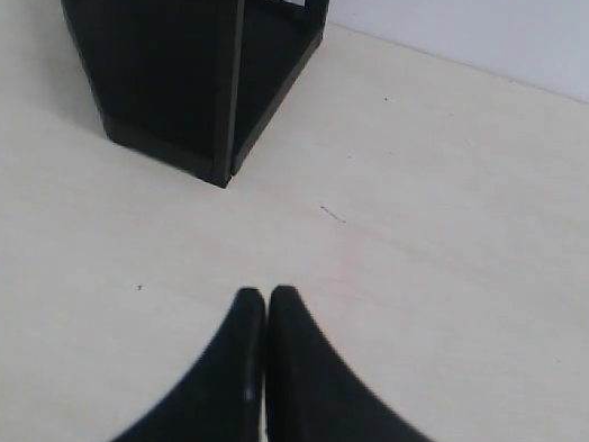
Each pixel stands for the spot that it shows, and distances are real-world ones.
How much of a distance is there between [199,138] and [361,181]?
0.133 m

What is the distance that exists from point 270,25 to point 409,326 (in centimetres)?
32.2

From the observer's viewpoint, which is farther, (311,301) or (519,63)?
(519,63)

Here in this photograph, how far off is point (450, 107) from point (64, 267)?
358 millimetres

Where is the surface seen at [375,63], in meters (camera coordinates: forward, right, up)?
(0.542, 0.081, 0.156)

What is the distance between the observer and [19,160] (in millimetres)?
412

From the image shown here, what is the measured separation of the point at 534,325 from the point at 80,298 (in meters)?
0.298

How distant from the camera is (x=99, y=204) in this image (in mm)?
398

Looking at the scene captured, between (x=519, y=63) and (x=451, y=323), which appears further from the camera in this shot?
(x=519, y=63)

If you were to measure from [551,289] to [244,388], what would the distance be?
377 mm

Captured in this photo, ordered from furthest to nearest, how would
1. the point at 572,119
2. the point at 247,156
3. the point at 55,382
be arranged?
the point at 572,119 → the point at 247,156 → the point at 55,382

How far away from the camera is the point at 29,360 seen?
1.068 ft

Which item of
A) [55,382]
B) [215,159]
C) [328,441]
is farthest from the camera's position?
[215,159]

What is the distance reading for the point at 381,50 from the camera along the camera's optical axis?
556mm

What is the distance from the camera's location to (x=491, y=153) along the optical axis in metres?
0.484

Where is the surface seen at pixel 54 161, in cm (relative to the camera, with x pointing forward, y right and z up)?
(41.6, -18.3, 4.5)

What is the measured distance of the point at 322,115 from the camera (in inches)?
19.14

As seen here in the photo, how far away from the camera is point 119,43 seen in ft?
1.609

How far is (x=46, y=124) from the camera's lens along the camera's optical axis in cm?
43.7

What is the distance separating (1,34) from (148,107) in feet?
0.587

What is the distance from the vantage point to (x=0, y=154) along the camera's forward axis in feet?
1.353

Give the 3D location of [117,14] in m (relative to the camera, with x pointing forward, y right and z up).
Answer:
(0.517, -0.170, 0.199)

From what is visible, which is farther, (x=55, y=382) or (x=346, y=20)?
(x=346, y=20)
